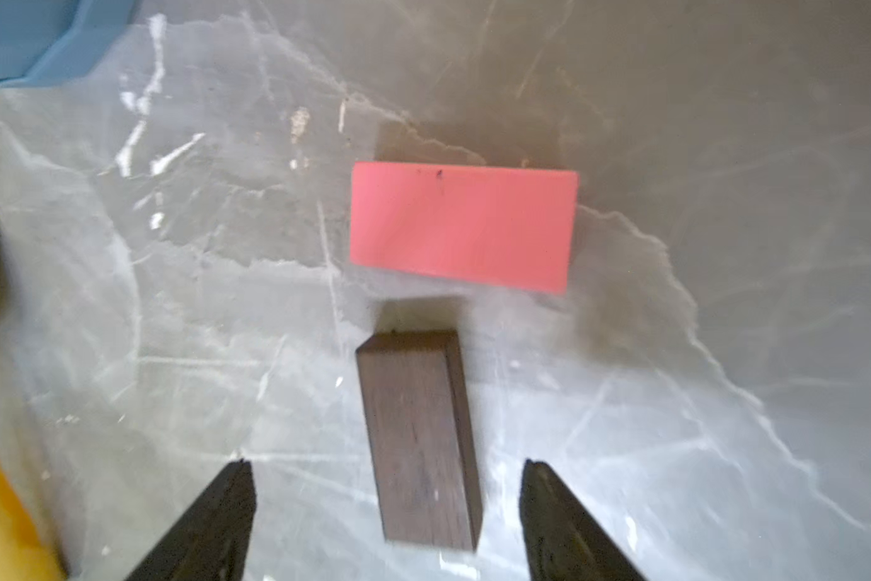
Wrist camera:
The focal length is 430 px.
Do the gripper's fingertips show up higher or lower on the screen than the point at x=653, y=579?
In the shot, the gripper's fingertips appear higher than the point at x=653, y=579.
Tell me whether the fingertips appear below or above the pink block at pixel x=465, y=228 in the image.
The fingertips appear below the pink block at pixel x=465, y=228 in the image.
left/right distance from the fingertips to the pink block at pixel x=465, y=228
From here, 22 mm to the right.
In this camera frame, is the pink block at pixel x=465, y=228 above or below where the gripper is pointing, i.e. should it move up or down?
Up, as the camera sees it.
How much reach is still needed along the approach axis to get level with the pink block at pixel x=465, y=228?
Around 40 mm forward.
